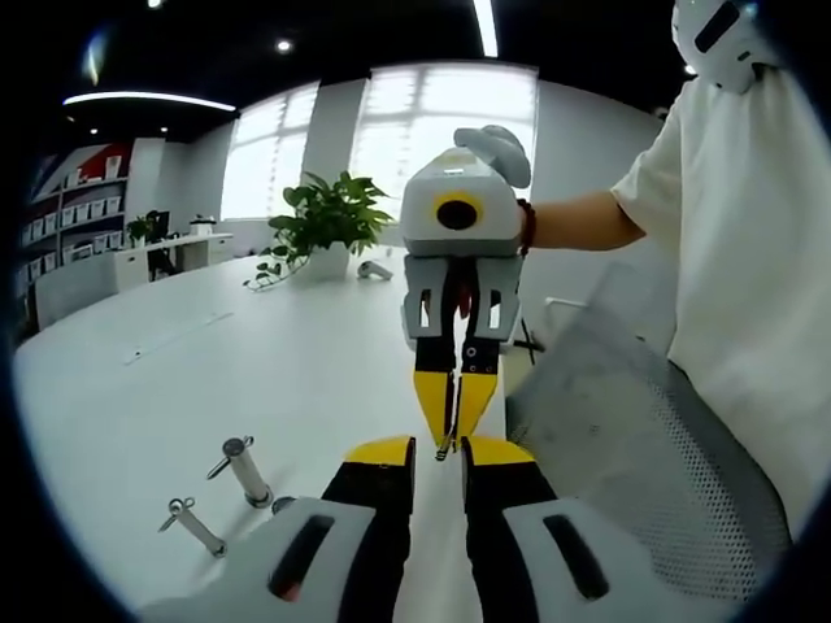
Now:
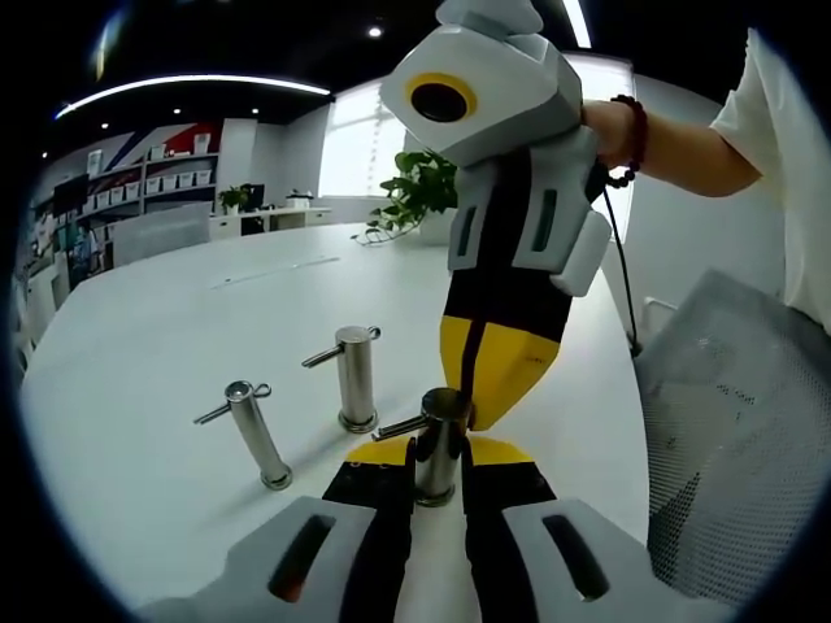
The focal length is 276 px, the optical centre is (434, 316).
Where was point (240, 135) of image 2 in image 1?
[149, 156]
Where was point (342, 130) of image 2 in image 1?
[244, 148]
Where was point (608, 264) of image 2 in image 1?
hidden
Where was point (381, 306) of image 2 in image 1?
[267, 375]
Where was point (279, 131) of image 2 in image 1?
[185, 150]
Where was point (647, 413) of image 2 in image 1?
hidden
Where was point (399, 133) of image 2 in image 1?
[298, 150]
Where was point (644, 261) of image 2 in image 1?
[544, 260]
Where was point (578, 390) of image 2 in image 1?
hidden
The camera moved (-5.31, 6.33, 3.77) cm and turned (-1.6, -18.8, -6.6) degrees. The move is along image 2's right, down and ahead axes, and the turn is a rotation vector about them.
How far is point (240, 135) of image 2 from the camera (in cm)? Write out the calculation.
Same point in image 1: (149, 156)
Lens distortion: too large to triangulate
Estimated depth ≈ 332.7 cm
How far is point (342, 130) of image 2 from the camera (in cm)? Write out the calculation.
Same point in image 1: (244, 148)
Lens distortion: too large to triangulate
Estimated depth ≈ 327.9 cm
